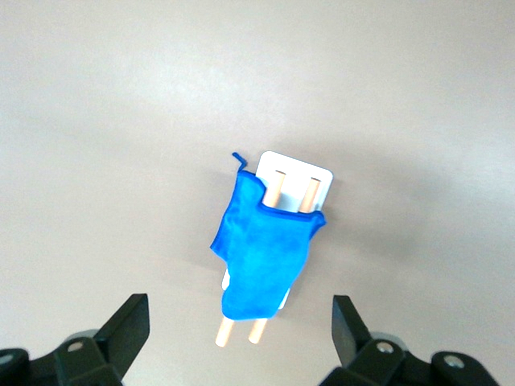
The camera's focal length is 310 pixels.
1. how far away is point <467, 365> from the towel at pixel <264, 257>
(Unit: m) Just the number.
0.277
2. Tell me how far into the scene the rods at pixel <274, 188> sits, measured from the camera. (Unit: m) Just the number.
0.342
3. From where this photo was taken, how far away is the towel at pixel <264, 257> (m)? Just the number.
0.363
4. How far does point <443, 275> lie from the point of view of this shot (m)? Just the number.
0.472
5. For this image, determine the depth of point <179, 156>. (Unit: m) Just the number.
0.488
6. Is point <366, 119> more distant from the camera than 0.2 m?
yes
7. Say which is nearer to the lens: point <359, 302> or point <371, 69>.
point <371, 69>
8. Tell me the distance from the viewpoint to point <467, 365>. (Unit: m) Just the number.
0.093
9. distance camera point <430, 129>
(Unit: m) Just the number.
0.434
